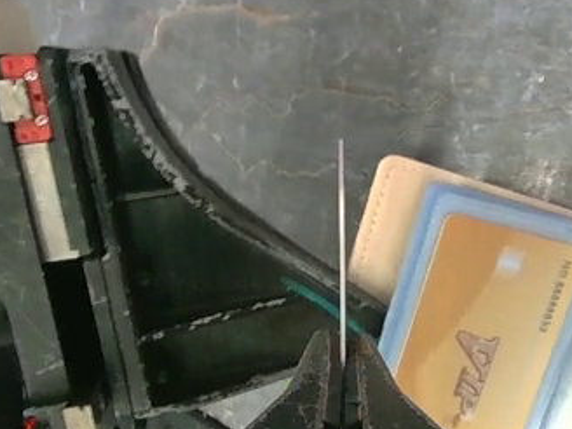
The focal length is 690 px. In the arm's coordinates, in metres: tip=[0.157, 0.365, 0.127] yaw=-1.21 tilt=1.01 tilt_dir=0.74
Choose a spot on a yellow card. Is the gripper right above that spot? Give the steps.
Yellow card: pixel (501, 285)
Spot straight below the gripper: (460, 331)
Gap right in the picture ~ 0.012 m
Gap up in the picture ~ 0.014 m
Picture right, in the arm's axes = (cos(yaw), sin(yaw)) = (cos(-1.21), sin(-1.21)) = (0.353, -0.936)
Picture up, in the arm's axes = (-sin(yaw), cos(yaw)) = (0.936, 0.353)
Move = gap right * picture right + gap up * picture up = 0.012 * (0.353, -0.936) + 0.014 * (0.936, 0.353) = (0.017, -0.006) m
New position = tip + move = (0.157, 0.365) + (0.017, -0.006) = (0.174, 0.359) m
Distance to move = sqrt(0.017**2 + (-0.006)**2) = 0.018 m
Lined up (within 0.02 m)? 0.018 < 0.02, so yes
